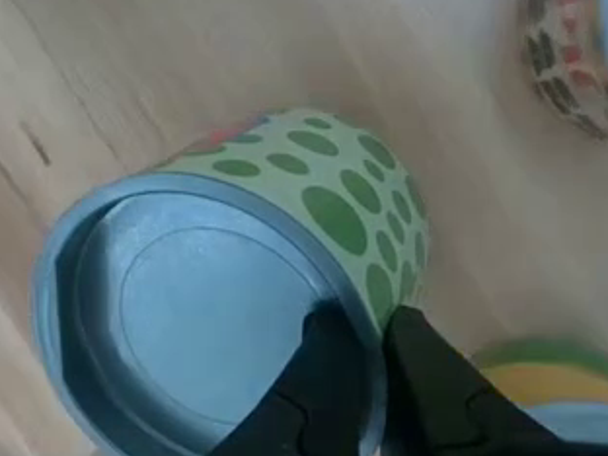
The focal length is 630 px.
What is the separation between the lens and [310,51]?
16.3cm

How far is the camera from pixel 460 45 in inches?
6.65

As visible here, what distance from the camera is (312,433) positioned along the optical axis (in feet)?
0.212

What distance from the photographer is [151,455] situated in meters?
0.119

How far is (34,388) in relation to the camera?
0.240 metres

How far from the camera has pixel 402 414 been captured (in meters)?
0.070

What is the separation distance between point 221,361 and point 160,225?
28mm

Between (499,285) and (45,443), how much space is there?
0.185m

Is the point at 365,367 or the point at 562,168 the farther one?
the point at 562,168

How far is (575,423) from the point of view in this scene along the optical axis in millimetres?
139

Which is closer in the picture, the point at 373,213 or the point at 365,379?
the point at 365,379

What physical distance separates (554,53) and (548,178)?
5.0 centimetres

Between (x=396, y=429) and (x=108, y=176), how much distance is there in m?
0.169

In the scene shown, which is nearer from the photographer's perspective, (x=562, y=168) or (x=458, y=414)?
(x=458, y=414)

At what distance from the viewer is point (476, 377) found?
7.9 cm

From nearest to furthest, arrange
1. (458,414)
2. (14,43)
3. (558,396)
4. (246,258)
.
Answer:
(458,414) < (246,258) < (558,396) < (14,43)

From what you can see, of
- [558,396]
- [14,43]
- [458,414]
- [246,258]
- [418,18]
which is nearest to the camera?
[458,414]

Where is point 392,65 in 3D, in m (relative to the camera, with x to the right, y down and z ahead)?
(0.024, -0.044, 0.171)

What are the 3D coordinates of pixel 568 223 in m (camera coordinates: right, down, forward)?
(0.071, -0.001, 0.173)

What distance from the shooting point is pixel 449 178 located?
0.177m

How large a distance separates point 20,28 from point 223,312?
149mm

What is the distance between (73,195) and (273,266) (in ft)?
0.445

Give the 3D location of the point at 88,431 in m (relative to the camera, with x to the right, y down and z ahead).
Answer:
(-0.040, 0.038, 0.116)
